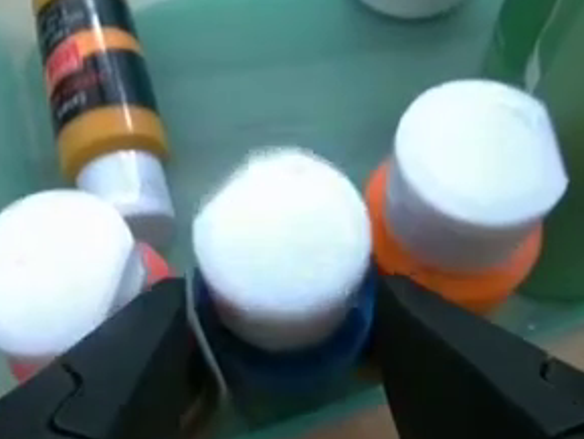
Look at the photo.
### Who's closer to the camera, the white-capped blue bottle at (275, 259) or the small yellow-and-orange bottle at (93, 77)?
white-capped blue bottle

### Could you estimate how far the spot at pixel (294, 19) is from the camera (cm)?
24.8

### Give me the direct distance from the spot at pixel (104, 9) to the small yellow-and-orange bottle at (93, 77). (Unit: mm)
30

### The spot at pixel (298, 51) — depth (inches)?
9.5

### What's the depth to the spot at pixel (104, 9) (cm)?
20.9

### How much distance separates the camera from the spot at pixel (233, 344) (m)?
0.105

